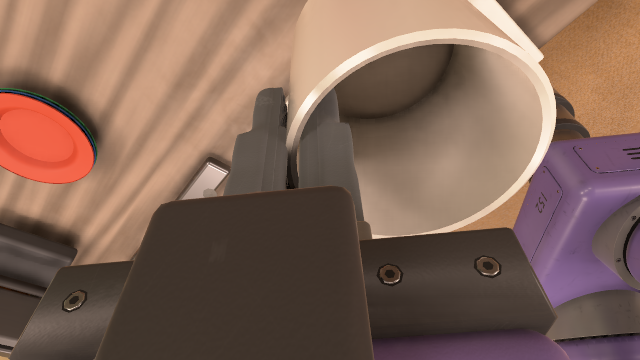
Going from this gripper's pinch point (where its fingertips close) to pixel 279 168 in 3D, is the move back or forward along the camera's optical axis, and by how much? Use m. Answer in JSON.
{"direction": "back", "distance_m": 0.045}

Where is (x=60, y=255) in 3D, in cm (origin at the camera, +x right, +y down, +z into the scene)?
(-44.7, 13.0, 64.2)

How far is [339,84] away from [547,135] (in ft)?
0.352

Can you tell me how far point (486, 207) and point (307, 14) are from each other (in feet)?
0.356

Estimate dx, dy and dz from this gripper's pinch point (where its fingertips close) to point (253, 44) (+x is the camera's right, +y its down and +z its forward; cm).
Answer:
(-7.1, -13.4, 28.7)

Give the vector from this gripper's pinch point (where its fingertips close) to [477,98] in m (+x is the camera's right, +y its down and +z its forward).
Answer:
(0.079, -0.009, 0.011)

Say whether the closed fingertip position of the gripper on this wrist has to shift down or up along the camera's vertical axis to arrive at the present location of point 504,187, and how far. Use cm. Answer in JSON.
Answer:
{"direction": "down", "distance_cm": 3.0}

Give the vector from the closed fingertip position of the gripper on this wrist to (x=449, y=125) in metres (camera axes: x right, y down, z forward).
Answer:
(0.072, 0.001, 0.026)

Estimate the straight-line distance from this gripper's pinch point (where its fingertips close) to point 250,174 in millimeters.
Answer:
55

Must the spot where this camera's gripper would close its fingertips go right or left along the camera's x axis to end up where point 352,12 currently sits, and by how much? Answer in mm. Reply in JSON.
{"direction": "right", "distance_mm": 19}

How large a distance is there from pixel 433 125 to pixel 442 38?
9.8 centimetres

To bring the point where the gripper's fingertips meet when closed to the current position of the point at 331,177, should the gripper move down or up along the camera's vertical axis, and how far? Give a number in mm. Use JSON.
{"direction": "down", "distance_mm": 27}

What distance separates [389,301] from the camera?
6.5 cm

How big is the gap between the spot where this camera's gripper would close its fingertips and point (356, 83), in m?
0.058

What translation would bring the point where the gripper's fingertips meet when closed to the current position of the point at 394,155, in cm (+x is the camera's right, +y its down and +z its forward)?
(4.7, 1.5, 3.6)

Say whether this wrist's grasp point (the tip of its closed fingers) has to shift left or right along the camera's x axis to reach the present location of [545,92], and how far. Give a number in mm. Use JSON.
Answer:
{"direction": "right", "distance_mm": 75}

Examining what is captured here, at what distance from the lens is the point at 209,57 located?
0.452 meters

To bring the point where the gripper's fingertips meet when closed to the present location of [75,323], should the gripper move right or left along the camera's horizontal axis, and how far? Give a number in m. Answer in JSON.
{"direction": "left", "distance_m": 0.037}

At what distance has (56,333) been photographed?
68mm

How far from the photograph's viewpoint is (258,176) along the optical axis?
0.107m
